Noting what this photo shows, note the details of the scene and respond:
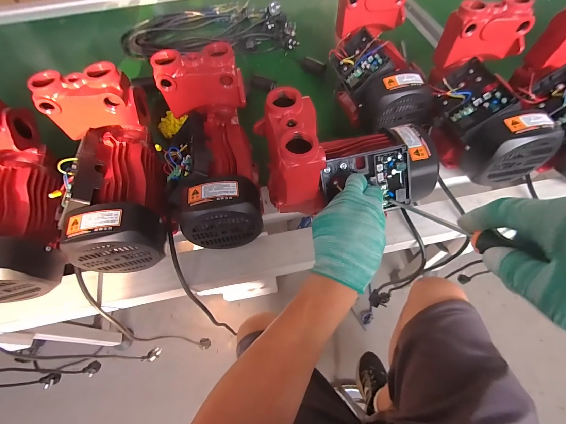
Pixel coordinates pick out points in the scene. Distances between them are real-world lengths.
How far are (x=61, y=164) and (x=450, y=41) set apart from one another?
2.118ft

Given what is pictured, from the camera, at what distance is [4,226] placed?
1.135 feet

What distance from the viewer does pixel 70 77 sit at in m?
0.353

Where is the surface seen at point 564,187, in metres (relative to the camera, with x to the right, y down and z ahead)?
(0.504, -0.044, 0.472)

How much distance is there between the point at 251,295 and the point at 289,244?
27.94 inches

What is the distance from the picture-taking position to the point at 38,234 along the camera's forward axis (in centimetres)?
37.9

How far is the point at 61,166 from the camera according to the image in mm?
387

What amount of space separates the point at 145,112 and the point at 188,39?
423 millimetres

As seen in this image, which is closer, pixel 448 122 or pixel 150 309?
pixel 448 122

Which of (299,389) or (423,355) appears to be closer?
(299,389)

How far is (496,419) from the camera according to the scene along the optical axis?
15.50 inches

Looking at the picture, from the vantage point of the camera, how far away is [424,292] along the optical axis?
576 mm

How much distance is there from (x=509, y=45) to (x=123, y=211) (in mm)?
663

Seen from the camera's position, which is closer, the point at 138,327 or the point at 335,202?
the point at 335,202

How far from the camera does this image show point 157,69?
355mm

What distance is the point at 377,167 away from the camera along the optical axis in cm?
36.2

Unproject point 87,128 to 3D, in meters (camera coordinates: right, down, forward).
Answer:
(-0.297, -0.127, 0.400)

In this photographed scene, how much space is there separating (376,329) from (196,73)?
1.040 m

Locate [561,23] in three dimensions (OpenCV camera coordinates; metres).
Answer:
(0.435, -0.295, 0.412)

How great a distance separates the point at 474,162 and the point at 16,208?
2.300 ft

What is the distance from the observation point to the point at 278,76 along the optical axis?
68.9 centimetres

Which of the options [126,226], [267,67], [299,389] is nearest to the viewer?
[299,389]

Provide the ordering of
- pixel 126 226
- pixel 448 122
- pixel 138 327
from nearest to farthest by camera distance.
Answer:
pixel 126 226 → pixel 448 122 → pixel 138 327
